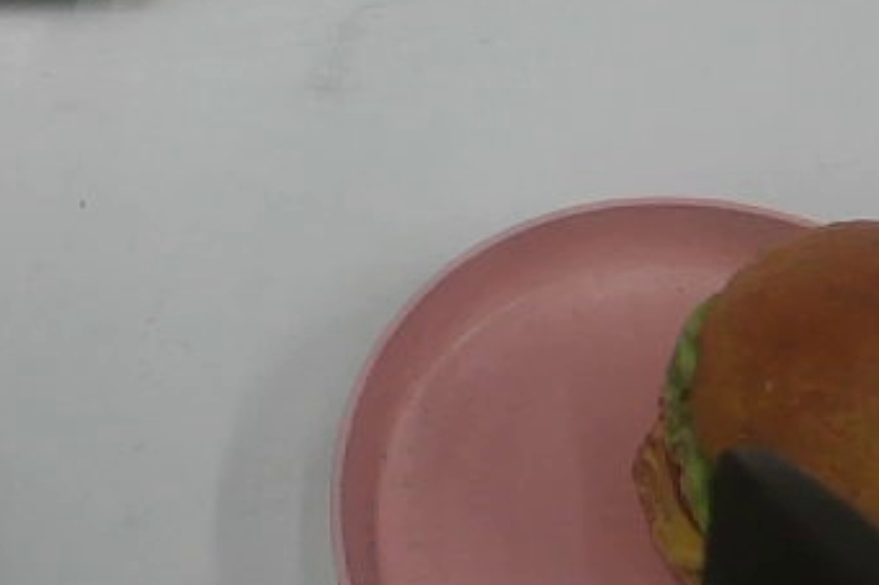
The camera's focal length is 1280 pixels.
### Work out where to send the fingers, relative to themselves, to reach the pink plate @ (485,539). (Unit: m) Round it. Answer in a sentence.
Travel 0.04 meters right, 0.15 meters down and 0.21 meters forward.

